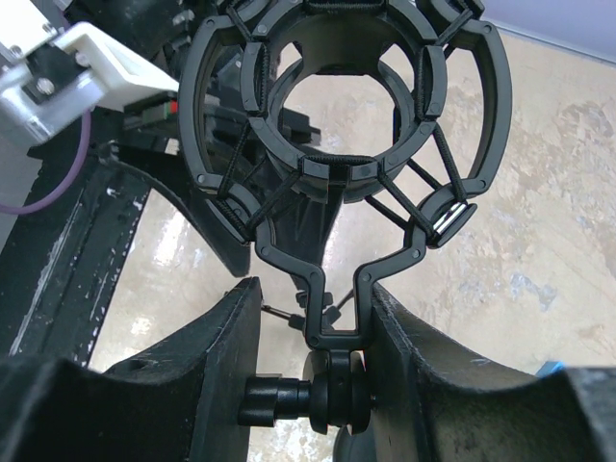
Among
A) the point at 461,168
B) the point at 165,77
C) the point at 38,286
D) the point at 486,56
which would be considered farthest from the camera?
the point at 461,168

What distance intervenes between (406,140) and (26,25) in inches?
5.79

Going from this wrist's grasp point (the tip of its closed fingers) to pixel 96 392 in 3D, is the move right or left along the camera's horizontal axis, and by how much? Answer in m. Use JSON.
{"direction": "left", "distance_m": 0.020}

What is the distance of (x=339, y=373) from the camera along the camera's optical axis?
0.367 feet

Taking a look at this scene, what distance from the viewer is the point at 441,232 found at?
0.383 feet

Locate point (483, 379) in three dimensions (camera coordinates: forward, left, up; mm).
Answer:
(61, -26, -22)

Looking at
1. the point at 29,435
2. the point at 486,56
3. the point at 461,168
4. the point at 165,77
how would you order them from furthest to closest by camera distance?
the point at 461,168 → the point at 165,77 → the point at 486,56 → the point at 29,435

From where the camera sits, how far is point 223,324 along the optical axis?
0.321 ft

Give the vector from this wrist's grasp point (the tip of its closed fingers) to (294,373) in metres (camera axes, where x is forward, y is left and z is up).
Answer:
(0.264, 0.014, -0.113)

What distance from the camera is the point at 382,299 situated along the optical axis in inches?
4.61

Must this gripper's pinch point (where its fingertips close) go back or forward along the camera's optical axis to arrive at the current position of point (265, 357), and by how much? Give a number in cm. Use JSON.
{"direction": "forward", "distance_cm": 26.6}

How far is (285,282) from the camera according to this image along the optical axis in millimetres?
437

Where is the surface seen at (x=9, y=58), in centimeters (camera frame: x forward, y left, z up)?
(15.9, 11.3, 6.5)

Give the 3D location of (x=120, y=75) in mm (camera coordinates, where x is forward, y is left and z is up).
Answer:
(182, 81, 67)

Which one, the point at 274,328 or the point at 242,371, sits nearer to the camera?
the point at 242,371

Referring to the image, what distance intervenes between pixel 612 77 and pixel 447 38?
62.4cm

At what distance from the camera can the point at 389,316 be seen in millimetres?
104

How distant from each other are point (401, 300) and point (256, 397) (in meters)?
0.36

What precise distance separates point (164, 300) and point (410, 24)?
0.37 metres

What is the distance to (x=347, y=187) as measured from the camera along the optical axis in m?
0.12

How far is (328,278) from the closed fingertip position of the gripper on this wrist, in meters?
0.30

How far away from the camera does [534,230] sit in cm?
49.1

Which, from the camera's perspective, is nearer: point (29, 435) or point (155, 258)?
point (29, 435)

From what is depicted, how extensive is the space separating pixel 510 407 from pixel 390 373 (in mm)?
47

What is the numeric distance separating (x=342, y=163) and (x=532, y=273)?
44.5 centimetres

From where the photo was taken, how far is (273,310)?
0.43 meters

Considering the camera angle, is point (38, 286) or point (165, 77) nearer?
point (165, 77)
